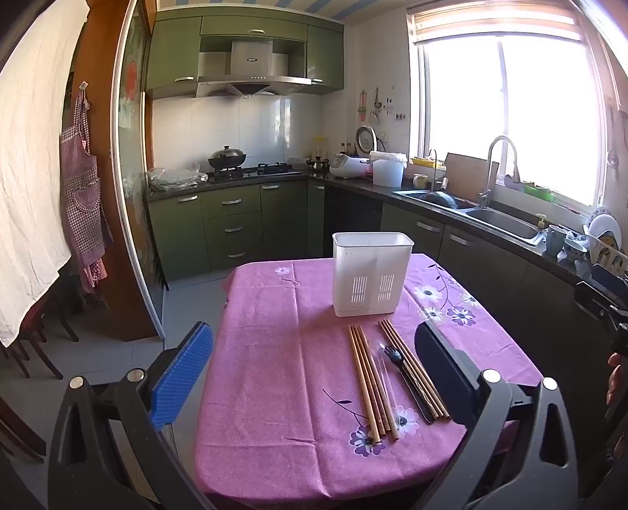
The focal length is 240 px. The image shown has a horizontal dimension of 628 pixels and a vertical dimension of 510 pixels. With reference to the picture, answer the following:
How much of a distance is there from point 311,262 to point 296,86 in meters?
1.848

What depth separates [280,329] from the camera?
1.460ft

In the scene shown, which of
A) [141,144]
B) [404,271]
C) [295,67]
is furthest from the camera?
[295,67]

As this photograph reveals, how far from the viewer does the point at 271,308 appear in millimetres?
502

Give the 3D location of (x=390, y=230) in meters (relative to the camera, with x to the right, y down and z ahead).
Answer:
(0.406, -0.133, 1.245)

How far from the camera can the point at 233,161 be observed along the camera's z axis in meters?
1.779

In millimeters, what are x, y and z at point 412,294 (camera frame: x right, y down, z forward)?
(234, 94, 545)

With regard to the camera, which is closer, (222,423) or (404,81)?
(222,423)

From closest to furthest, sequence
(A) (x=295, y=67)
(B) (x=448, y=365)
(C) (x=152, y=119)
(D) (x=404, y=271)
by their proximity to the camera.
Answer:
(B) (x=448, y=365) → (D) (x=404, y=271) → (C) (x=152, y=119) → (A) (x=295, y=67)

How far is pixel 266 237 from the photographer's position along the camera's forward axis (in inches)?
78.84

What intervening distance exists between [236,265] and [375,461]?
75.22 inches

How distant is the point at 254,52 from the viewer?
149.3 centimetres

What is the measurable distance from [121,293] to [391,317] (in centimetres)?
138.9

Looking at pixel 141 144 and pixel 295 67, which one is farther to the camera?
pixel 295 67

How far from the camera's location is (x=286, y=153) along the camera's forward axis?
7.645 feet

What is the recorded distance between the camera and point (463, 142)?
131.8 centimetres

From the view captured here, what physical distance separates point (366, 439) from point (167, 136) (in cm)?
238.6

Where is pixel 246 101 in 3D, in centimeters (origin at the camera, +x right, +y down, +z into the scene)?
(-63.7, -146.5, 192.7)

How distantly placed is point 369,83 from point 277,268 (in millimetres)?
1964

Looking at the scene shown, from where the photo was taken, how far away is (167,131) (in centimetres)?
168.3

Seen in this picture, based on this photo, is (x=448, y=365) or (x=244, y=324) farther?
(x=244, y=324)

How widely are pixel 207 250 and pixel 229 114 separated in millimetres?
1280

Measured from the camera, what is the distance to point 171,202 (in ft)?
4.946
